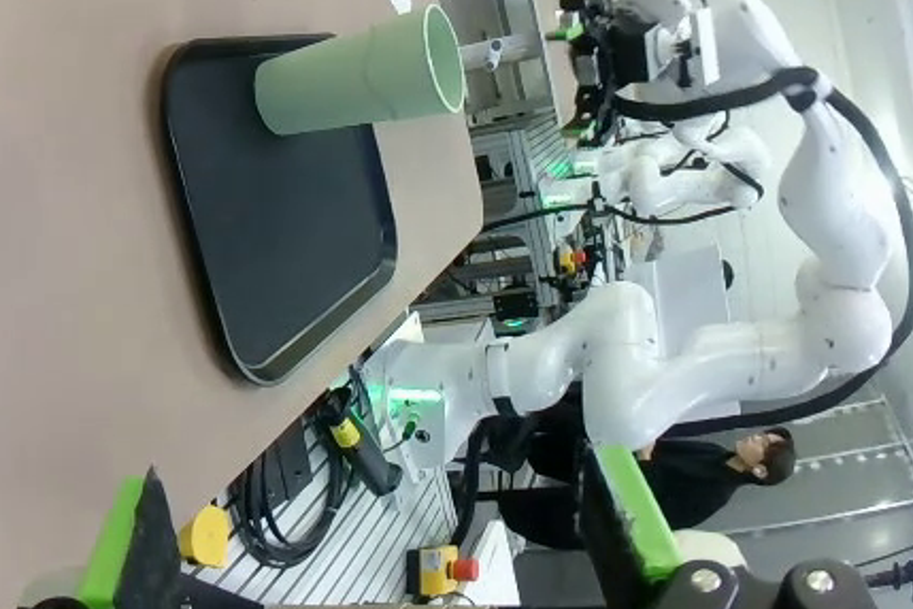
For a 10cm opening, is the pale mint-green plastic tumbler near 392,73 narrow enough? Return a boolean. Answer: true
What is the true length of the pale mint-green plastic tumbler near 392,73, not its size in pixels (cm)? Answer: close to 16.8cm
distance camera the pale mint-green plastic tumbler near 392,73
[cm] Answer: The pale mint-green plastic tumbler near 392,73 sits about 56.3cm away.
